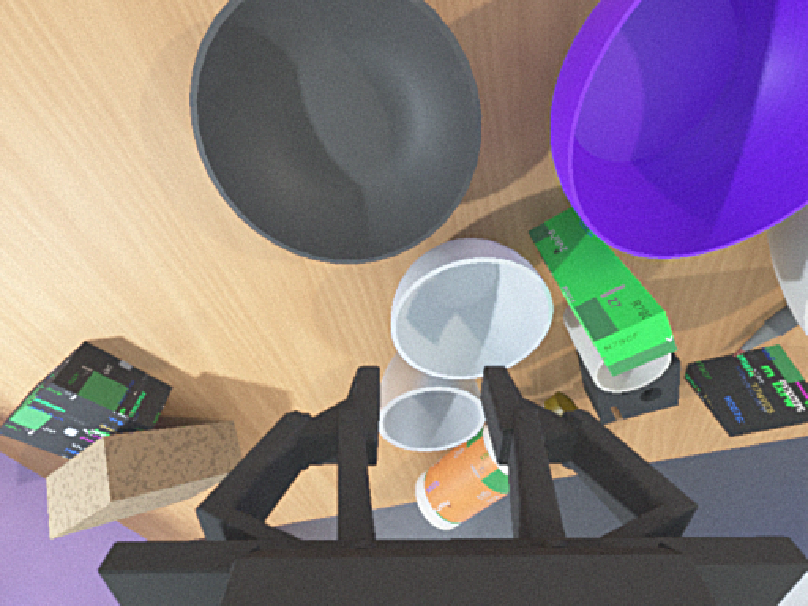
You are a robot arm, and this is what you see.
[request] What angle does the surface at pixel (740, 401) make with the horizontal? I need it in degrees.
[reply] 71 degrees
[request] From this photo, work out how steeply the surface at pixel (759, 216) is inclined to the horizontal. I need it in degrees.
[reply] 88 degrees
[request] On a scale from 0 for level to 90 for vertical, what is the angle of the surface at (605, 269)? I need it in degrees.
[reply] 90 degrees
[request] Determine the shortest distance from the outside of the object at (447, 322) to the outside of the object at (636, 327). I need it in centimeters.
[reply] 0.6 cm
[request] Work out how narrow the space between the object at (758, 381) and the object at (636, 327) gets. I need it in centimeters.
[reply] 18.8 cm
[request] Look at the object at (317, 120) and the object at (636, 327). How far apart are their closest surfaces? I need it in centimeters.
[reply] 6.8 cm
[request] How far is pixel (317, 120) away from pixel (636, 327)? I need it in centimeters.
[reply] 18.7 cm
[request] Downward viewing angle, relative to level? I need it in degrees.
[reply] 51 degrees
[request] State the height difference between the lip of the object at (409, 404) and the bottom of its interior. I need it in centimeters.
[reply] 5.4 cm
